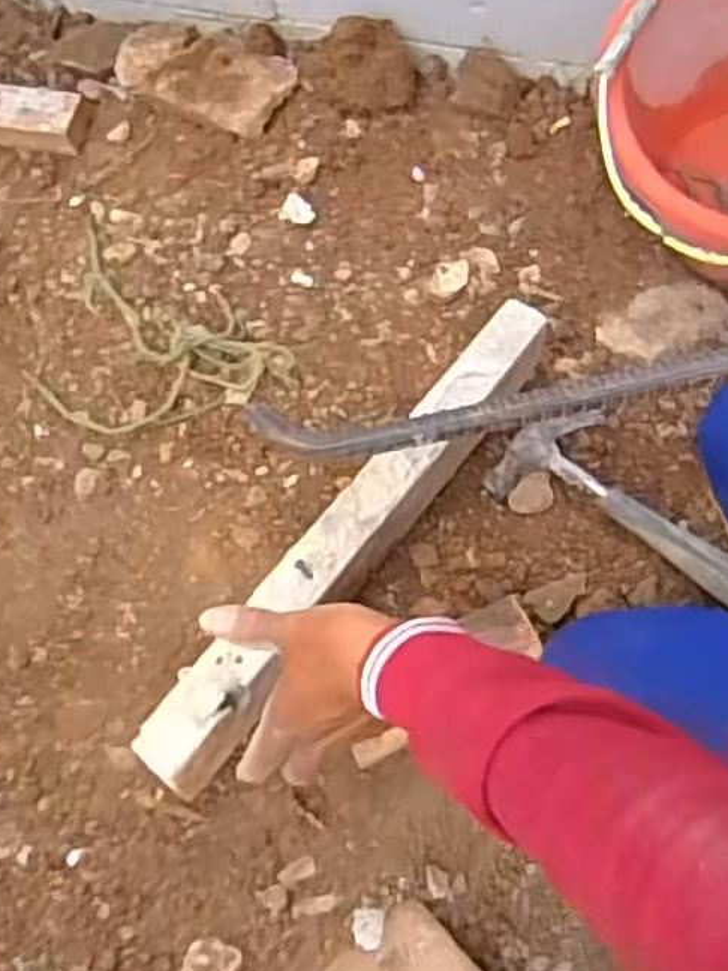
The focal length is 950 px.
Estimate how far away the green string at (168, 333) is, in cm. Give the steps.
Endpoints: (85, 257), (293, 379)
Actual size: about 21.1 cm
Size in pixels = sqrt((293 - 85)^2 + (379 - 257)^2) = 241 px
Depth = focal length * actual size / size in pixels = 950 * 21.1 / 241 = 83.2 cm
